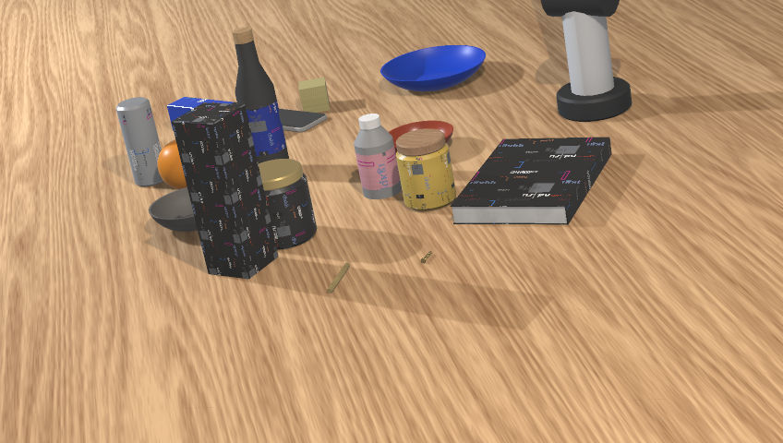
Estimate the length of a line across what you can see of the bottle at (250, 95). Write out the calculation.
Actual span ≈ 5.7 cm
Endpoints: (237, 98), (274, 91)
Apparent span = sqrt((274 - 237)^2 + (98 - 91)^2) = 38 px
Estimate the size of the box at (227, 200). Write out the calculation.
Actual span ≈ 23.5 cm
Endpoints: (206, 103), (244, 278)
Apparent span = sqrt((244 - 206)^2 + (278 - 103)^2) = 179 px
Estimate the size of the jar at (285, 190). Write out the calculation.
Actual span ≈ 12.1 cm
Endpoints: (279, 159), (298, 245)
Apparent span = sqrt((298 - 279)^2 + (245 - 159)^2) = 88 px
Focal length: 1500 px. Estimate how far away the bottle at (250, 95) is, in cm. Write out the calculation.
Distance from the camera = focal length * actual span / apparent span = 1500 * 5.7 / 38 = 225.0 cm
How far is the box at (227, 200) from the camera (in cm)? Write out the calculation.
Distance from the camera = focal length * actual span / apparent span = 1500 * 23.5 / 179 = 196.9 cm
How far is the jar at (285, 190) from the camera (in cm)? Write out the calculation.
Distance from the camera = focal length * actual span / apparent span = 1500 * 12.1 / 88 = 206.2 cm
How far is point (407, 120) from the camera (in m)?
2.44
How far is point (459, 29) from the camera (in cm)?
285.6
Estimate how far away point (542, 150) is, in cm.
214.2
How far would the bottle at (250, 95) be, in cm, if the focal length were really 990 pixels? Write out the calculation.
Distance from the camera = focal length * actual span / apparent span = 990 * 5.7 / 38 = 148.5 cm
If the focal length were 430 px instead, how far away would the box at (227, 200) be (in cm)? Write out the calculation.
Distance from the camera = focal length * actual span / apparent span = 430 * 23.5 / 179 = 56.5 cm
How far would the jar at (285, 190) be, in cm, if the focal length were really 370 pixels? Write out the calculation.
Distance from the camera = focal length * actual span / apparent span = 370 * 12.1 / 88 = 50.9 cm
